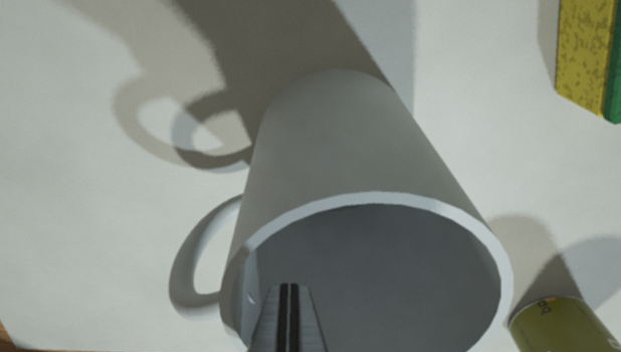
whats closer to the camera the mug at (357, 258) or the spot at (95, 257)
the mug at (357, 258)
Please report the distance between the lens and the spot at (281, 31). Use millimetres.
170 mm
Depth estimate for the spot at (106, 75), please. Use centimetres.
17.7 cm
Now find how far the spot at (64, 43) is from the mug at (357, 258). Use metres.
0.165 m
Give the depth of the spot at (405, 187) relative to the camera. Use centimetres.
8.6 cm
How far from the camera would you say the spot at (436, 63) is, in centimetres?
17.8 cm
